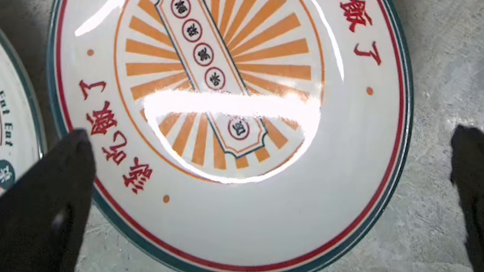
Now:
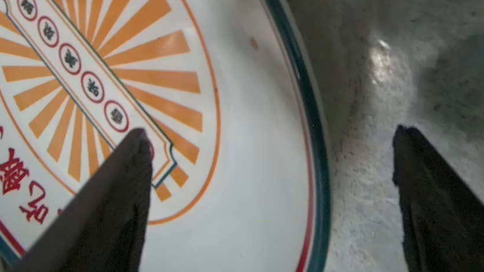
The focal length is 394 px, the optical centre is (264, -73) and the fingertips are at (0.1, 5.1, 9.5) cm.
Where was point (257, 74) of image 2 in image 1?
[362, 111]
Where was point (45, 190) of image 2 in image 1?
[127, 141]
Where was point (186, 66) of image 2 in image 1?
[303, 88]
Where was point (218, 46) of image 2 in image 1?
[336, 84]
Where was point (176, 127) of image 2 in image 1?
[277, 123]
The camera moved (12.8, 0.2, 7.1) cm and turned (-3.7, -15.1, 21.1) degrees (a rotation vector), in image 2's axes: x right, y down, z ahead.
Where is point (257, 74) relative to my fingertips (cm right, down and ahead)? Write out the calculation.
Match in image 1: (362, 111)
Lens distortion: small
Corrected for the turn = (362, 111) rotated by (3.7, 15.1, -21.1) degrees = (541, 31)
Shift in x = 541 - 257 = 284 px
Pixels from centre = 541 - 264 = 277 px
Depth = (focal length · move right - pixels from centre · move ahead) / shift = (394 · 12.8 - 277 · 7.1) / 284 = (5043.2 - 1966.7) / 284 = 3076.5 / 284 = 10.8 cm
Right of the camera ≈ -0.2 cm
Down from the camera ≈ 3.8 cm
Offset = (right, down, depth) - fingertips = (-0.2, 3.8, 10.8) - (0.1, 5.1, 9.5) = (-0.3, -1.3, 1.3) cm
Between the fingers? no
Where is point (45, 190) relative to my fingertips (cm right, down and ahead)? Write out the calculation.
Match in image 1: (127, 141)
Lens distortion: small
Corrected for the turn = (127, 141) rotated by (3.7, 15.1, -21.1) degrees = (311, 118)
Shift in x = 311 - 45 = 266 px
Pixels from centre = 311 - 264 = 47 px
Depth = (focal length · move right - pixels from centre · move ahead) / shift = (394 · 12.8 - 47 · 7.1) / 266 = (5043.2 - 333.7) / 266 = 4709.5 / 266 = 17.7 cm
Right of the camera ≈ -9.9 cm
Down from the camera ≈ 11.1 cm
Offset = (right, down, depth) - fingertips = (-9.9, 11.1, 17.7) - (0.1, 5.1, 9.5) = (-10.0, 6.0, 8.2) cm
Between the fingers? no
